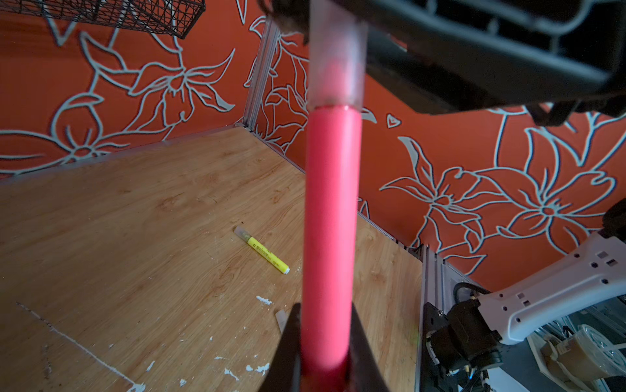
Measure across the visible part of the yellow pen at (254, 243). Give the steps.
Physical size ≈ 13.8 cm
Edge pixels: (235, 227), (288, 272)
Apparent size = √((288 - 235)² + (272 - 227)²) = 70 px
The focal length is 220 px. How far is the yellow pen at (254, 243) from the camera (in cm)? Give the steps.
Distance = focal length · physical size / apparent size = 220 · 13.8 / 70 = 43.4 cm
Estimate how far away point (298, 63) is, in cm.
67.2
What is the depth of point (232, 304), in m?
0.354
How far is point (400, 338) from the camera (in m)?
0.436
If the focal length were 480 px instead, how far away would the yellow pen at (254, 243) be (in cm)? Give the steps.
Distance = focal length · physical size / apparent size = 480 · 13.8 / 70 = 94.6 cm
